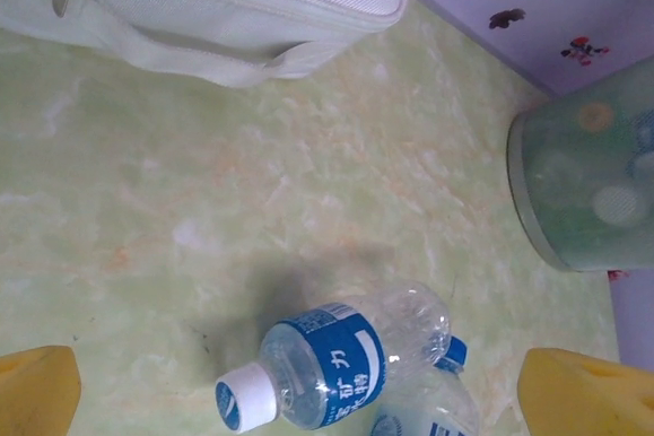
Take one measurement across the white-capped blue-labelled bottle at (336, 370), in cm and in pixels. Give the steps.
Physical span ≈ 5.8 cm
Edge pixels: (314, 310), (352, 411)
Span in the image = √((352 − 314)² + (411 − 310)²) = 108 px
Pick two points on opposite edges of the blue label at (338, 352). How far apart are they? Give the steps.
Physical span ≈ 5.8 cm
Edge pixels: (321, 306), (359, 407)
Span in the image = √((359 − 321)² + (407 − 306)²) = 108 px
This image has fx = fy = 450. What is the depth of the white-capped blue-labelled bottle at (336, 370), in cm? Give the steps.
Depth = focal length × physical span ÷ span in the image = 450 × 5.8 ÷ 108 = 24.2 cm
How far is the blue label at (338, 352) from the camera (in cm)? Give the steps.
Depth = focal length × physical span ÷ span in the image = 450 × 5.8 ÷ 108 = 24.2 cm
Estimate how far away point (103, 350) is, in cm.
22.7
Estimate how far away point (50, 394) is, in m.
0.085
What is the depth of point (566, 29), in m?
0.562
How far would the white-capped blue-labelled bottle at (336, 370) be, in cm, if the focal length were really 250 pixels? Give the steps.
Depth = focal length × physical span ÷ span in the image = 250 × 5.8 ÷ 108 = 13.4 cm
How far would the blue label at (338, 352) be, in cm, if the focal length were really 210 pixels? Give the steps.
Depth = focal length × physical span ÷ span in the image = 210 × 5.8 ÷ 108 = 11.3 cm
